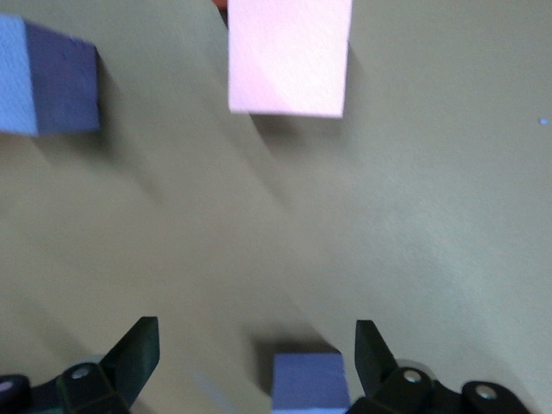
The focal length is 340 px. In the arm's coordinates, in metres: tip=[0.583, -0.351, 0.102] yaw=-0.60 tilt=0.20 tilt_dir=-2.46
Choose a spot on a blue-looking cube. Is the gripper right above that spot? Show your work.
Blue-looking cube: at (48, 77)
Spot straight below the gripper: (273, 251)
Error right in the image ≈ -0.125 m
Error up in the image ≈ 0.129 m
Image right, in the arm's axes = (cos(yaw), sin(yaw)) = (cos(-0.60), sin(-0.60)) = (0.825, -0.565)
Image up, in the arm's axes = (-sin(yaw), cos(yaw)) = (0.565, 0.825)
Move = error right × image right + error up × image up = -0.125 × (0.825, -0.565) + 0.129 × (0.565, 0.825) = (-0.030, 0.177) m
Goal = tip + move = (0.583, -0.351) + (-0.030, 0.177) = (0.553, -0.174) m
Length of the move = √((-0.030)² + 0.177²) = 0.180 m
Lined up (within 0.02 m)? 0.180 ≥ 0.02, so no
